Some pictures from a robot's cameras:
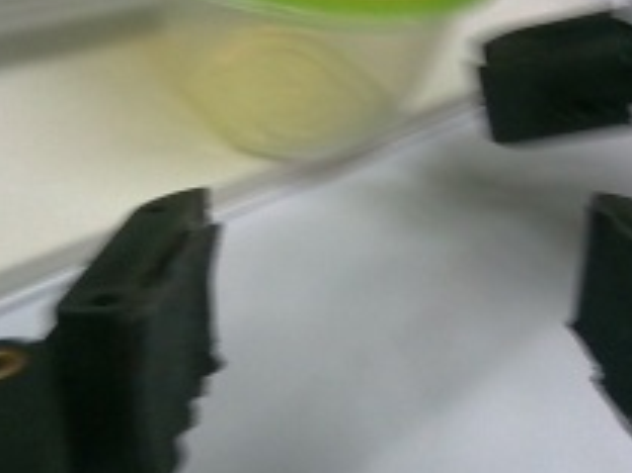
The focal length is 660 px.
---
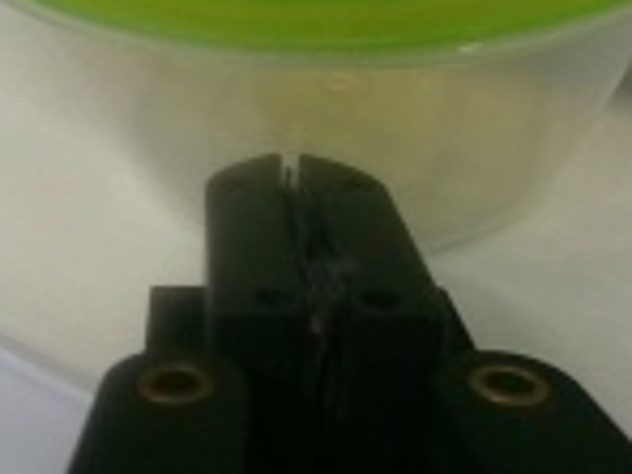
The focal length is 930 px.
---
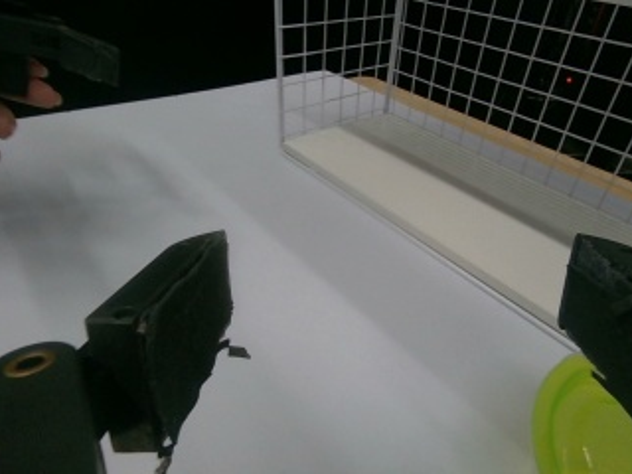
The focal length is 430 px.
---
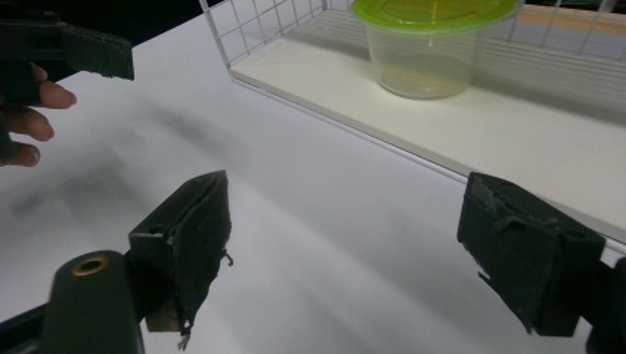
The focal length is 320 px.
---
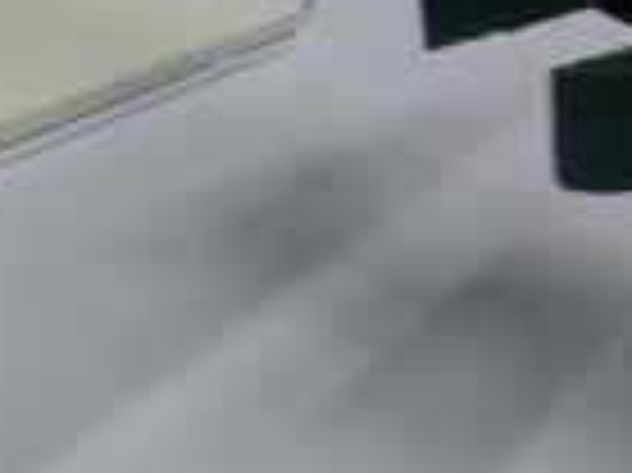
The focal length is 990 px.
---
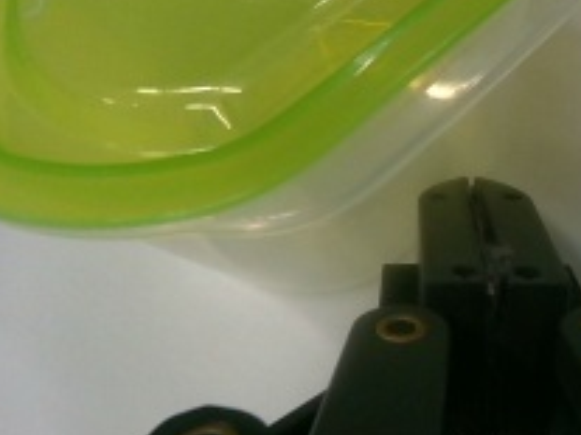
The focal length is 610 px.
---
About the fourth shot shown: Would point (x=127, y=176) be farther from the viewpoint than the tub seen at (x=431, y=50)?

yes

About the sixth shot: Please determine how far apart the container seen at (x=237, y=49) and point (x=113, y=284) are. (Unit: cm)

6.6 cm

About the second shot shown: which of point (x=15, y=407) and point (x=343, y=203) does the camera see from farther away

point (x=15, y=407)

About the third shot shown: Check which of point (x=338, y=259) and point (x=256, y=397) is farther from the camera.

point (x=338, y=259)

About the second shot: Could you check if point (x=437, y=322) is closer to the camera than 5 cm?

no

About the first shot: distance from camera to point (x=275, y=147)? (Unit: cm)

20.3 cm

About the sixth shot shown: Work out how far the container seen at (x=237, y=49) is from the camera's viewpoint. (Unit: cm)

16.2 cm

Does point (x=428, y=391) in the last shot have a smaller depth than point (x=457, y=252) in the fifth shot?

yes

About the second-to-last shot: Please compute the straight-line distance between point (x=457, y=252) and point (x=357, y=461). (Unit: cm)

10.5 cm

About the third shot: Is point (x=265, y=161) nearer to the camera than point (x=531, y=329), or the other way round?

point (x=531, y=329)

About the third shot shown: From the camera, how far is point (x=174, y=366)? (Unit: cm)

7.0 cm

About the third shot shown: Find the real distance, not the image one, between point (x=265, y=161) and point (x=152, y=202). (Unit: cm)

12.0 cm

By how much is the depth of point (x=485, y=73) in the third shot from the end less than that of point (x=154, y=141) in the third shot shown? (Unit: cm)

21.6 cm

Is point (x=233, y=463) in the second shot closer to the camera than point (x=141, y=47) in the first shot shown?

yes

